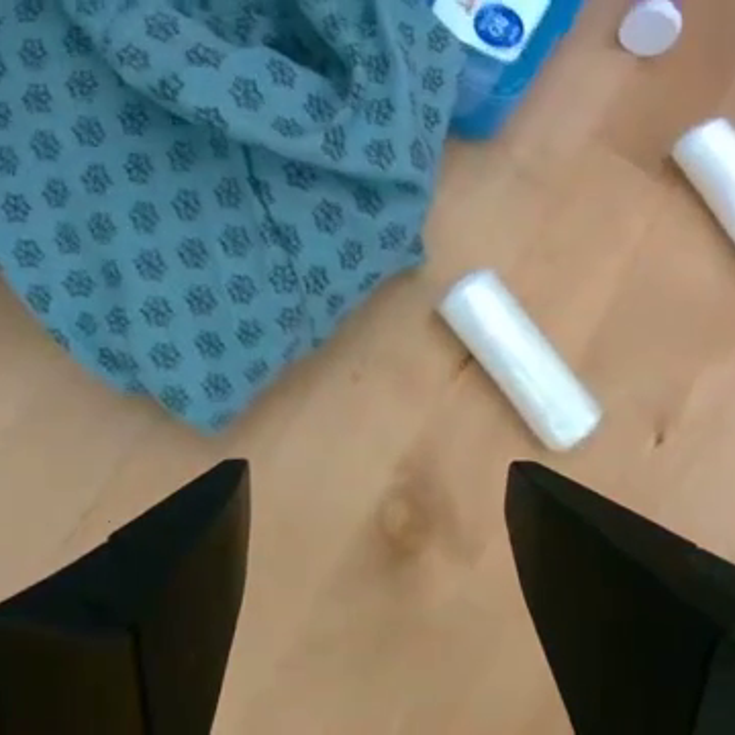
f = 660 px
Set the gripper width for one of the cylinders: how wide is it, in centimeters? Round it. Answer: 3
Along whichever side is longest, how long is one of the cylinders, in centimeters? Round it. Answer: 8
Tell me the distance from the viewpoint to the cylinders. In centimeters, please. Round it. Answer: 27
